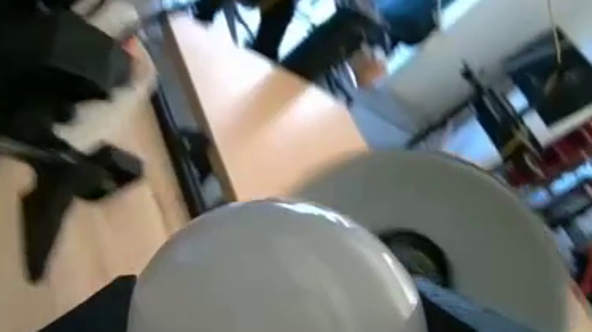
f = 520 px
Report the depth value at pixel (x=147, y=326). About 0.083 m
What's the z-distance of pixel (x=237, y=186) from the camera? About 0.833 m
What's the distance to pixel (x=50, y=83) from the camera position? About 0.273 m
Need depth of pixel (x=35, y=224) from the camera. About 0.274 m
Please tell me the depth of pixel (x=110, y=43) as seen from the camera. About 0.279 m
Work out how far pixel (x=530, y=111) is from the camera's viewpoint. About 3.325 m
